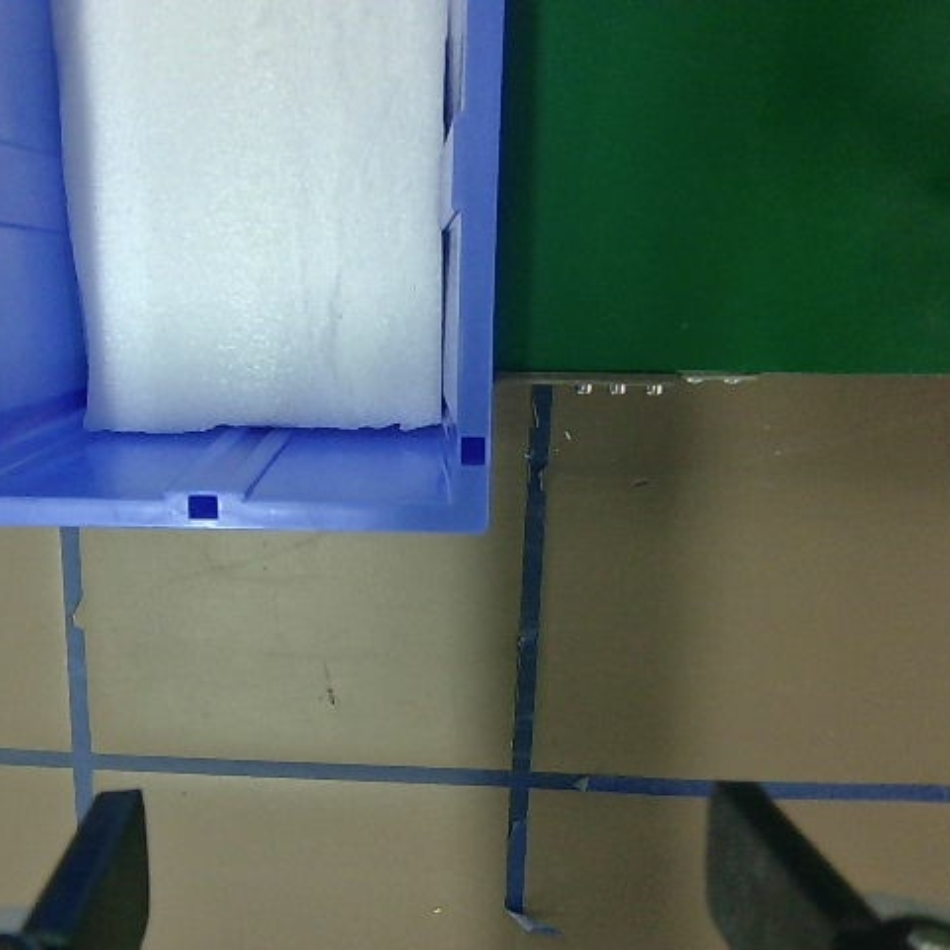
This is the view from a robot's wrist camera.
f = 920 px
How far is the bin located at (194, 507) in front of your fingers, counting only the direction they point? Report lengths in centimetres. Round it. The bin located at (194, 507): 17 cm.
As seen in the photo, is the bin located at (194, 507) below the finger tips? No.
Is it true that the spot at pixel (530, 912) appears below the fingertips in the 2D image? Yes.
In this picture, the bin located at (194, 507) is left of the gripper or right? Left, I think.
